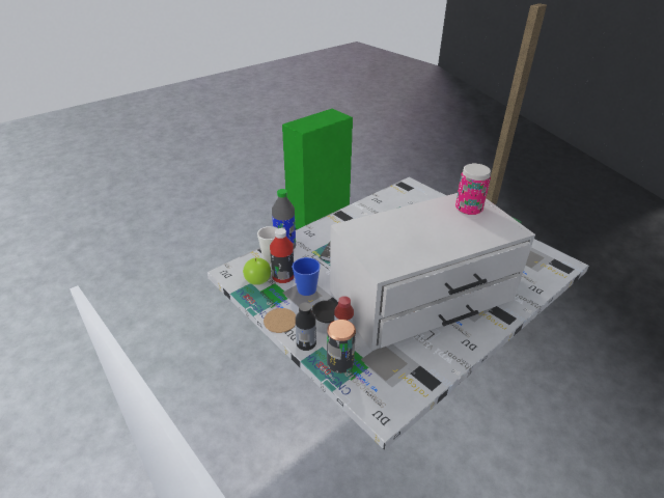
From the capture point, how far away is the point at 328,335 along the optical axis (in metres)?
1.112

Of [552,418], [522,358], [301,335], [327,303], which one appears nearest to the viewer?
[301,335]

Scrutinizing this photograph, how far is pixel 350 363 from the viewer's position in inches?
45.46

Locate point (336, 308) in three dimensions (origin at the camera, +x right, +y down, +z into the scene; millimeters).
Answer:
(12, 149, 1216)

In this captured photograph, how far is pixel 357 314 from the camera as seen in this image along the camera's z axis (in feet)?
4.104

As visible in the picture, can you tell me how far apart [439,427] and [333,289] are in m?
1.035

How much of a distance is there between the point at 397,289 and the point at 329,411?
118.2cm

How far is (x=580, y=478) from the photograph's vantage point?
6.182 ft

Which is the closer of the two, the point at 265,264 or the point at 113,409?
the point at 265,264

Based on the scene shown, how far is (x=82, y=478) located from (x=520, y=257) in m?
1.785

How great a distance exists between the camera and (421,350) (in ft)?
4.030

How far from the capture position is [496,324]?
1.303 meters

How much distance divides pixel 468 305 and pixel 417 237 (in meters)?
0.228

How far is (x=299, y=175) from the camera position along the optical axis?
2.929m

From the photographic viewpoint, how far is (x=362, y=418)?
1.070 meters

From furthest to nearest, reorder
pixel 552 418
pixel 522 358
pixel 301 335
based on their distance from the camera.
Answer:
pixel 522 358, pixel 552 418, pixel 301 335

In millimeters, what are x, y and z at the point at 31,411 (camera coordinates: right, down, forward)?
(-1294, 700, 2096)

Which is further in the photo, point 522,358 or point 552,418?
point 522,358

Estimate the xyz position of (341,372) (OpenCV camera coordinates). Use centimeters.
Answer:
(2.4, 29.6, 116.3)

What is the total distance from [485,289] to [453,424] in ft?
3.378

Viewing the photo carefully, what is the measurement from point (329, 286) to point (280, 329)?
0.705 ft

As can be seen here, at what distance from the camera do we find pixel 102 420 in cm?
206.4
